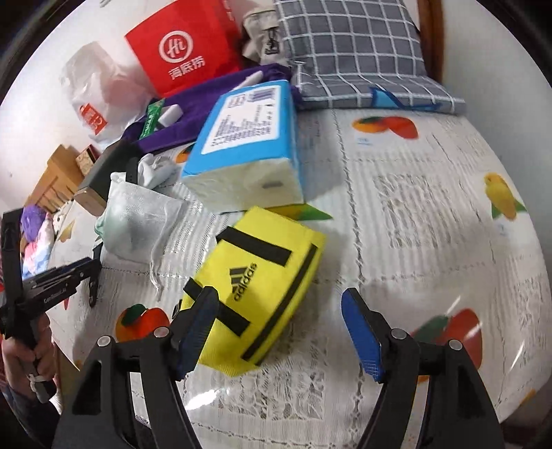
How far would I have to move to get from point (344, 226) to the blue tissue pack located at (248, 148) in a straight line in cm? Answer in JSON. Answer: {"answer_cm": 9.2}
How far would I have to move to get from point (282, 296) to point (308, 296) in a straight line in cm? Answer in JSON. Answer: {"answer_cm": 2.8}
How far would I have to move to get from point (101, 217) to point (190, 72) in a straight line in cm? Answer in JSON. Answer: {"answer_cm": 37.4}
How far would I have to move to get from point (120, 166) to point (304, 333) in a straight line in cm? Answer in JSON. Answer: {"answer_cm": 35.7}
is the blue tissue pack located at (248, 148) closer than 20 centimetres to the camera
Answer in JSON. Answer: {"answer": true}
